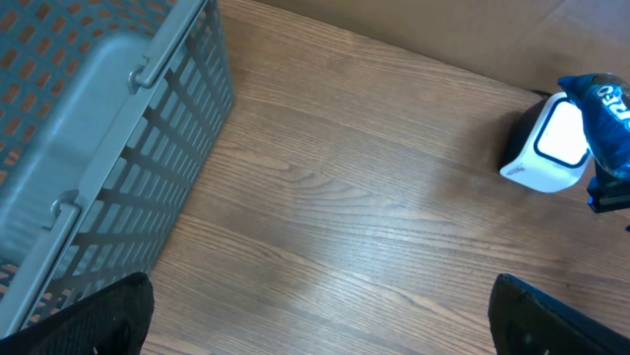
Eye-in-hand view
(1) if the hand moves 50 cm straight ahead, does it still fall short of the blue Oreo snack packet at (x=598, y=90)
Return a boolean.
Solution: False
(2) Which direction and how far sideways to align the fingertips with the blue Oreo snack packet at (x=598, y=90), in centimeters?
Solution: Should be 27.9 cm right.
